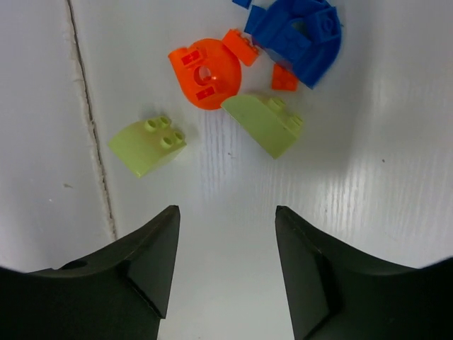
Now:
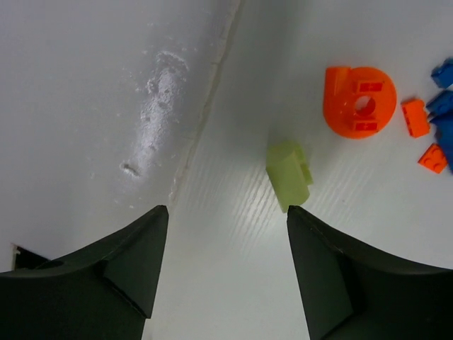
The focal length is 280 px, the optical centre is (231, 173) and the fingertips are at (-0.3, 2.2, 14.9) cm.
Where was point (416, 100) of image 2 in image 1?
[230, 33]
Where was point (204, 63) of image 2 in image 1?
[66, 82]
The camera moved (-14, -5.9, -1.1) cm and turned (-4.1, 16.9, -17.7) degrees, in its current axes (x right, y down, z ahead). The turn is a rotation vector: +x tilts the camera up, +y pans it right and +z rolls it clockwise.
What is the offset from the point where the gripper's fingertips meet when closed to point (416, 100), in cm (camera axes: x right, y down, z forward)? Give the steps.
Same point in image 1: (230, 33)
Lens distortion: small
With the camera's turn undone = (230, 33) rotated by (4.1, -16.9, 17.7) degrees = (194, -3)
Parallax in x = 194 - 416 = -222 px
Pixels from centre = 194 - 231 = -37 px
Depth = (focal length · move right - pixels from centre · move ahead) / parallax = (280 · (-14) - (-37) · (-1.1)) / (-222) = (-3920 - 40.7) / (-222) = -3960.7 / (-222) = 17.8 cm
Right of the camera ≈ 11.9 cm
Down from the camera ≈ -4.7 cm
From the fingertips = (right, down, depth) - fingertips = (11.9, -4.7, 17.8) - (-0.3, 2.2, 14.9) = (12.2, -6.9, 2.9) cm
Between the fingers? no
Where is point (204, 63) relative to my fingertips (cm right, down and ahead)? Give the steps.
Same point in image 1: (66, 82)
Lens distortion: small
With the camera's turn undone = (66, 82) rotated by (4.1, -16.9, 17.7) degrees = (-27, -42)
Parallax in x = -27 - 204 = -231 px
Pixels from centre = -27 - 231 = -258 px
Depth = (focal length · move right - pixels from centre · move ahead) / parallax = (280 · (-14) - (-258) · (-1.1)) / (-231) = (-3920 - 283.8) / (-231) = -4203.8 / (-231) = 18.2 cm
Right of the camera = (x - centre x) · depth / focal length = (204 - 231) · 18.2 / 280 = -1.8 cm
Down from the camera = (y - centre y) · depth / focal length = (63 - 173) · 18.2 / 280 = -7.2 cm
From the fingertips = (right, down, depth) - fingertips = (-1.8, -7.2, 18.2) - (-0.3, 2.2, 14.9) = (-1.5, -9.4, 3.3) cm
Between the fingers? no
